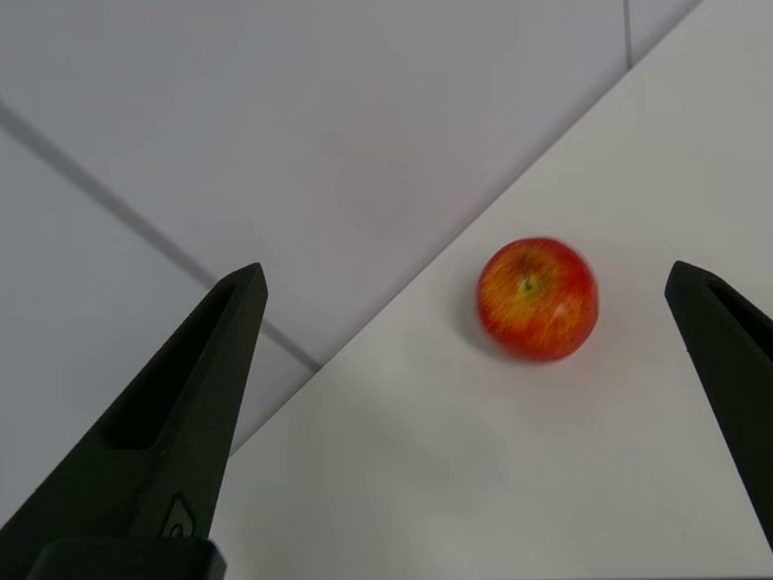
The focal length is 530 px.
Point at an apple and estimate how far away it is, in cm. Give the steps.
Pixel: (537, 287)
Opposite edges: (537, 237), (537, 360)
Size in pixels = 360 - 237 = 123 px
Actual size ≈ 8.1 cm
Depth = focal length × actual size / size in pixels = 530 × 8.1 / 123 = 34.9 cm
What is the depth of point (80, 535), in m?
0.061
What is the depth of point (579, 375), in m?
0.367
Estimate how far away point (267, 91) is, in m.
0.302
